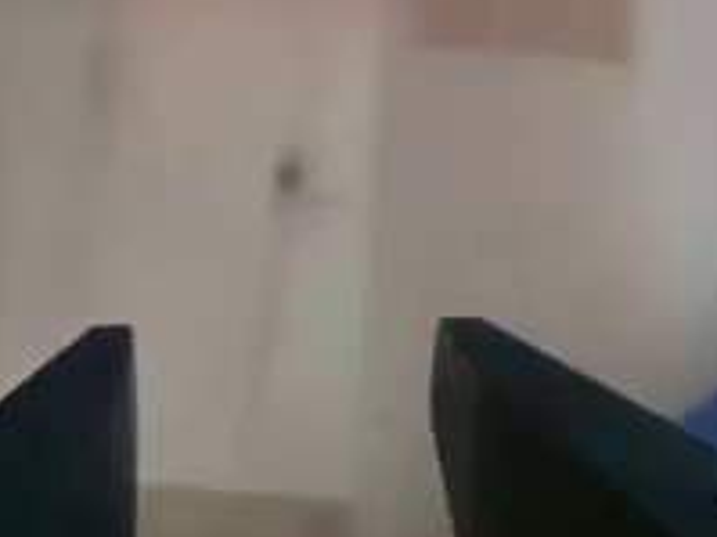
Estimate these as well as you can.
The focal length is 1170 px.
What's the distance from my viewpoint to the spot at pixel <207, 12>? About 8.4 in.
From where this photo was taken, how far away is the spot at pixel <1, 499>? 2.7 in.
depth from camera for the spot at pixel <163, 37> Roughly 8.3 in.
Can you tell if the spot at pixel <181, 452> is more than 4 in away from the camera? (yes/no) yes
